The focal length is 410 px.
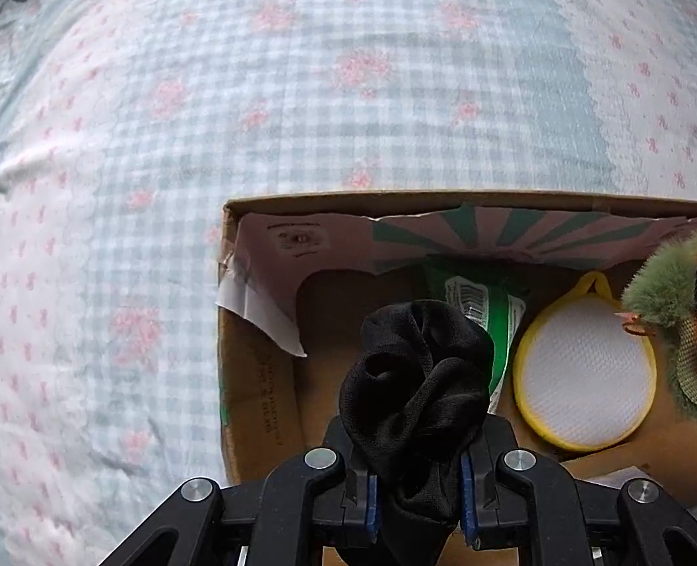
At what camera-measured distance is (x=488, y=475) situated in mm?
79

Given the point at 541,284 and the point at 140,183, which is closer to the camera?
the point at 541,284

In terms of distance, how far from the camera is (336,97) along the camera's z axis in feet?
1.218

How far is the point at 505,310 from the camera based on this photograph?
0.254 m

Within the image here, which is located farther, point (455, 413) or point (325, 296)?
point (325, 296)

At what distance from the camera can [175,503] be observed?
74 mm

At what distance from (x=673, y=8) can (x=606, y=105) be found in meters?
0.355

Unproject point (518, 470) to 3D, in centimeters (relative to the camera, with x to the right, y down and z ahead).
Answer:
(3.5, 4.1, 7.5)

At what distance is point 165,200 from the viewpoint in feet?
1.182

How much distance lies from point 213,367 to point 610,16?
63.8cm

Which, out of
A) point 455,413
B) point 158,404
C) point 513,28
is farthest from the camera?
point 513,28

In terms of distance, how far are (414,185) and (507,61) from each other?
0.636ft

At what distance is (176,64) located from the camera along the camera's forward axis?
1.329 feet

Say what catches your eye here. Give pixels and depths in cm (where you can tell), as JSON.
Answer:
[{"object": "green tuft", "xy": [665, 289]}, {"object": "black scrunchie", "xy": [414, 391]}, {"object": "open cardboard box", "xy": [263, 404]}, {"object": "green packet", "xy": [487, 299], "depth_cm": 25.5}]

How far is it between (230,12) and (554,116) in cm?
40.9

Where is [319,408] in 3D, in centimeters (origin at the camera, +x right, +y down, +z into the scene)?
(-2.1, 8.4, 26.7)

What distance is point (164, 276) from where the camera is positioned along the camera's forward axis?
0.342m

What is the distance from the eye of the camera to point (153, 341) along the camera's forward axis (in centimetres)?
32.8
